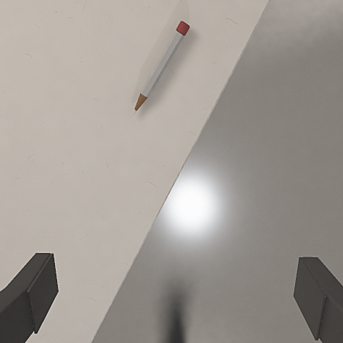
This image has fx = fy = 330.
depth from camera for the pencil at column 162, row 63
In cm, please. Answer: 32.9 cm
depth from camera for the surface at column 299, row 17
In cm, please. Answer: 116.4 cm
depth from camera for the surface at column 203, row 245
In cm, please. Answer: 149.7 cm
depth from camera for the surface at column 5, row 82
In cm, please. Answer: 35.1 cm
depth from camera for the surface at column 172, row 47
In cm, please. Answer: 32.4 cm
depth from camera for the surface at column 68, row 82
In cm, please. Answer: 34.9 cm
